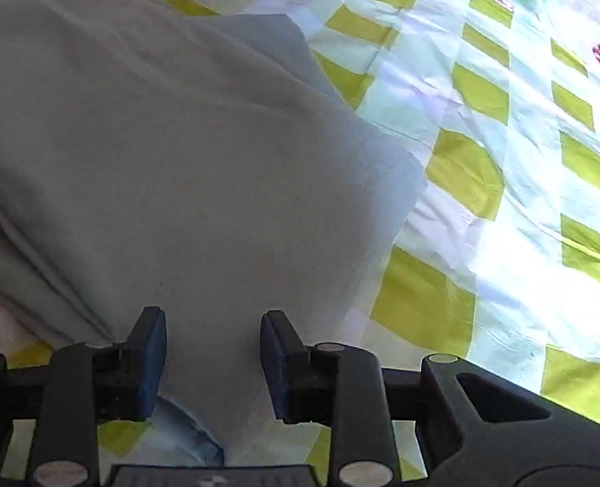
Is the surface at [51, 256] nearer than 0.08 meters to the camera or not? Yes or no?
no
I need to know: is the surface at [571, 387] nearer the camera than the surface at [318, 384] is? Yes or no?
no
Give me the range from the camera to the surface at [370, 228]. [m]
0.215
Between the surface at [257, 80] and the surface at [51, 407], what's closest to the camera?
surface at [51, 407]
